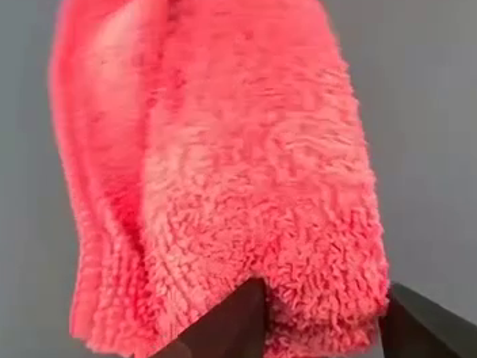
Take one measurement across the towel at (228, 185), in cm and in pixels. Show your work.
Physical size ≈ 8.4 cm
Edge pixels: (70, 199), (373, 173)
Apparent size = √((373 - 70)² + (199 - 173)²) = 304 px
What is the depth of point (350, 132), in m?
0.111
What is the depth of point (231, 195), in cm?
11.0
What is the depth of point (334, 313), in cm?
10.0
